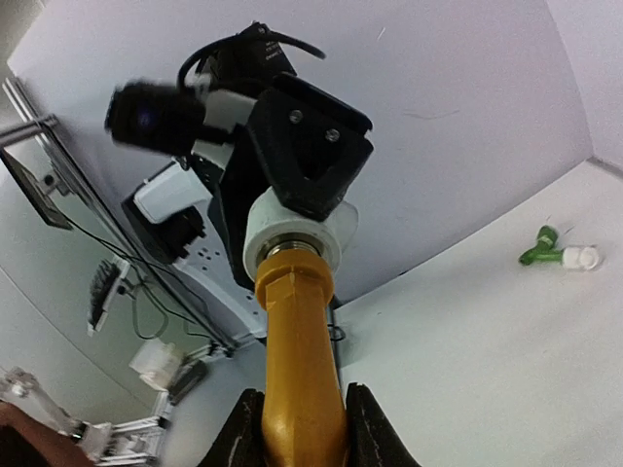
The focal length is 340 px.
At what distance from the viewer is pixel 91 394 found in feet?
5.236

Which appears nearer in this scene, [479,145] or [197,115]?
[197,115]

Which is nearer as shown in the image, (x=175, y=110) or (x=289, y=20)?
(x=175, y=110)

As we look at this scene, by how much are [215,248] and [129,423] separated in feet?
2.245

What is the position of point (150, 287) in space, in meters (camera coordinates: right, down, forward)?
(-0.382, 0.132, 0.766)

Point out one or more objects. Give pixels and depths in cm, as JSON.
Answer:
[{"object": "faucet", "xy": [300, 370], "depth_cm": 8.0}, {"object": "fitting", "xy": [292, 236], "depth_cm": 12.0}]

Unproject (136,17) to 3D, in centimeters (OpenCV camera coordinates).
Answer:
(-32.1, -41.3, 49.4)

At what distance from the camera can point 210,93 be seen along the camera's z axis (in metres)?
0.169

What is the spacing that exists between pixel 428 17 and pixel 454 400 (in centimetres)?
64.0

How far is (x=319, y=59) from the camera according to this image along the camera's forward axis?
54.2cm

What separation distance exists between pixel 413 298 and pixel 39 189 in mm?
844

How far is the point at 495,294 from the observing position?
0.511 m

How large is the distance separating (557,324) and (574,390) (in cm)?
11.4

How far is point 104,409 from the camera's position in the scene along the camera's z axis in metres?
1.656

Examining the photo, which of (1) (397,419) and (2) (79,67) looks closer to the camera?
(1) (397,419)

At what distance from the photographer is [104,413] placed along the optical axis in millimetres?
1674

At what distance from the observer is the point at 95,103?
571 millimetres

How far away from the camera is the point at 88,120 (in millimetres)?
587
